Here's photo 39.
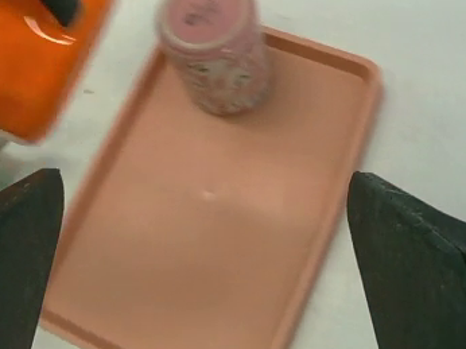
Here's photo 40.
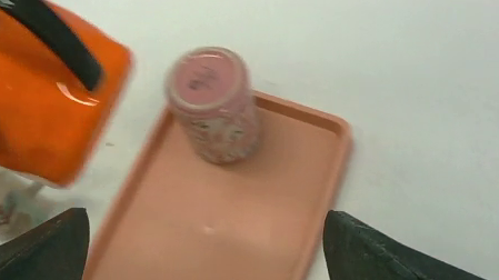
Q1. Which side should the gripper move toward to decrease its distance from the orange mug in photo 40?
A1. left

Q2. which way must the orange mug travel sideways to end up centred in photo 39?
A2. right

